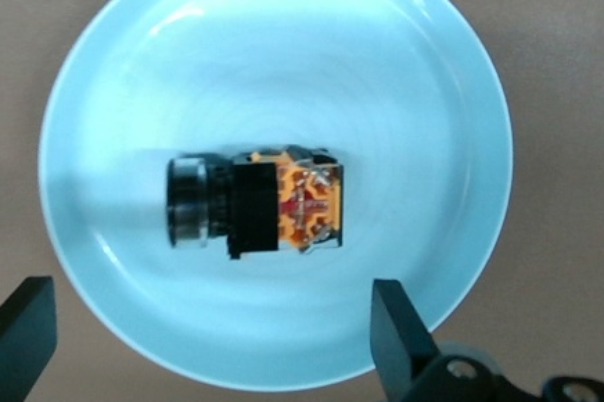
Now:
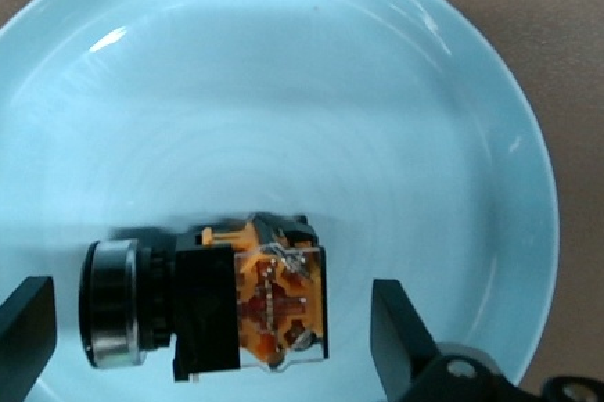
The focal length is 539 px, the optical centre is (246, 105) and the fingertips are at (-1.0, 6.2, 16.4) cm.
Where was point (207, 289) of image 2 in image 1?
[256, 193]
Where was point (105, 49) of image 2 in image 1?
[183, 17]
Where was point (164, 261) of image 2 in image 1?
[225, 173]
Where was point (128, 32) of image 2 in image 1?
[201, 4]
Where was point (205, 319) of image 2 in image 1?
[254, 215]
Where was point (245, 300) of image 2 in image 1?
[284, 200]
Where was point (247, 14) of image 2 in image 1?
out of view
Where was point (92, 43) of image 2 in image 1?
[173, 11]
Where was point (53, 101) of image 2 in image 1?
[140, 55]
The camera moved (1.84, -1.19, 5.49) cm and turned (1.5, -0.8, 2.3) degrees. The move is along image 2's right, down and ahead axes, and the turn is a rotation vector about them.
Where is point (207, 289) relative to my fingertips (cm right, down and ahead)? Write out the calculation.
Match in image 1: (256, 193)
Lens distortion: small
Corrected for the turn = (256, 193) rotated by (-1.5, 0.8, -2.3) degrees = (267, 207)
Shift in y = 207 - 289 = -82 px
Pixels from centre = 207 - 105 = 102 px
Depth = (focal length * move down - pixels from centre * move ahead) / shift = (539 * (-1.19) - 102 * 5.49) / (-82) = (-641.41 - 559.98) / (-82) = -1201.39 / (-82) = 14.7 cm
Right of the camera = (x - centre x) * depth / focal length = (207 - 246) * 14.7 / 539 = -1.1 cm
Down from the camera = (y - centre y) * depth / focal length = (289 - 105) * 14.7 / 539 = 5.0 cm
Offset = (right, down, depth) - fingertips = (-1.1, 5.0, 14.7) - (-1.0, 6.2, 16.4) = (-0.1, -1.2, -1.7) cm
If I closed now, would that point be between the fingertips? maybe
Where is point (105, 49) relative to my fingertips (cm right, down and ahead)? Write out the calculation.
Match in image 1: (183, 17)
Lens distortion: small
Corrected for the turn = (183, 17) rotated by (-1.5, 0.8, -2.3) degrees = (188, 34)
Shift in x = 188 - 105 = 83 px
Pixels from centre = 188 - 246 = -58 px
Depth = (focal length * move right - pixels from centre * move ahead) / shift = (539 * 1.84 - (-58) * 5.49) / 83 = (991.76 - (-318.42)) / 83 = 1310.18 / 83 = 15.8 cm
Right of the camera = (x - centre x) * depth / focal length = (105 - 246) * 15.8 / 539 = -4.1 cm
Down from the camera = (y - centre y) * depth / focal length = (49 - 105) * 15.8 / 539 = -1.6 cm
Offset = (right, down, depth) - fingertips = (-4.1, -1.6, 15.8) - (-1.0, 6.2, 16.4) = (-3.1, -7.8, -0.6) cm
If I closed now, would that point be between the fingertips? no
